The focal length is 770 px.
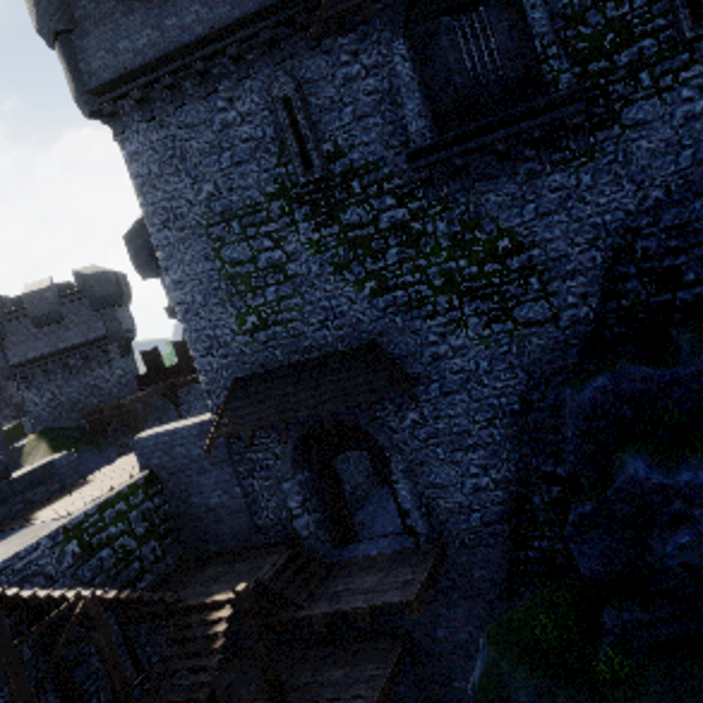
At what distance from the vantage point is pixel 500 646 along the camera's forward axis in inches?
638

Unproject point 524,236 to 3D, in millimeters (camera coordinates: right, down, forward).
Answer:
(4080, -2724, 17745)

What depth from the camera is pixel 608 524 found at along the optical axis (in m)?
15.1

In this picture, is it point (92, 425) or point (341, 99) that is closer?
point (341, 99)

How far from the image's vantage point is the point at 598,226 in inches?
674

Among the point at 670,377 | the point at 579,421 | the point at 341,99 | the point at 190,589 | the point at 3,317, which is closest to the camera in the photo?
the point at 670,377

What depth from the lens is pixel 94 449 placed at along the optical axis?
120ft

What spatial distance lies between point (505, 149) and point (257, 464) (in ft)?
35.3

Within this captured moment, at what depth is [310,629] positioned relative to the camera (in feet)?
72.2

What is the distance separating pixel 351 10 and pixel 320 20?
0.74 m

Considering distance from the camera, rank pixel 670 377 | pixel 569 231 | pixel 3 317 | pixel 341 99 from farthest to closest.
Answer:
pixel 3 317 → pixel 341 99 → pixel 569 231 → pixel 670 377

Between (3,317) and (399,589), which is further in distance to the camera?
(3,317)

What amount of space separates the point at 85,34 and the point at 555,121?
12.4 metres

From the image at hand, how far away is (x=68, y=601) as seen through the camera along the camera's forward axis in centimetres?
1659

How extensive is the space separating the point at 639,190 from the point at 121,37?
44.2 feet

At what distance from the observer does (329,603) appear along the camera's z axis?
18651mm

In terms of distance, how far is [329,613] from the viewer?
18.2 metres

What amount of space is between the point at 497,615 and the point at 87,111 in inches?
674

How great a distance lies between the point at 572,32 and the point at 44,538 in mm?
16726

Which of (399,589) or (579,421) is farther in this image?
(399,589)

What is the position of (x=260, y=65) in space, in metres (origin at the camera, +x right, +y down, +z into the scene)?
(-2.23, -7.16, 19.09)

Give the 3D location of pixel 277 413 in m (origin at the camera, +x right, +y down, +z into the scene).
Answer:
(-1.90, 1.59, 20.23)

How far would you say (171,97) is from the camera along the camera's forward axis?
19997mm
